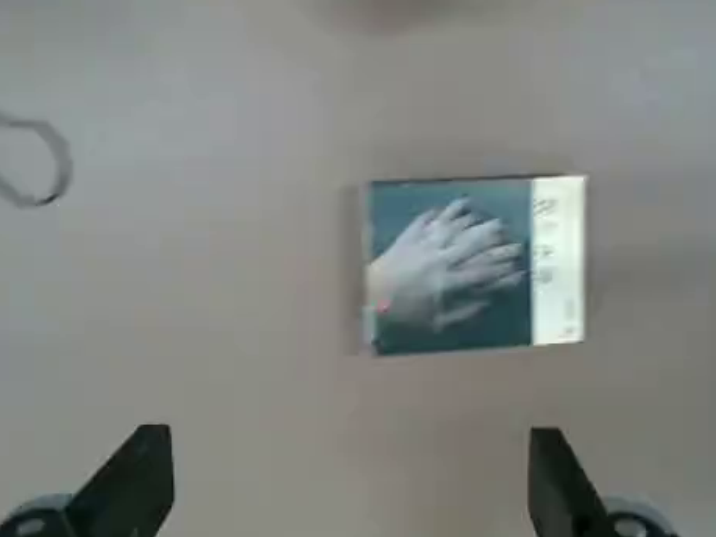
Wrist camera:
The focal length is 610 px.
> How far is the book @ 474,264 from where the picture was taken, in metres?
0.573
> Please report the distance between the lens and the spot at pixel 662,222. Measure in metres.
0.590
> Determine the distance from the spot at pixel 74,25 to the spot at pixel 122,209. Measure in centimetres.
17.4
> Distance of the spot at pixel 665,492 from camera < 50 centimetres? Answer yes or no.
no
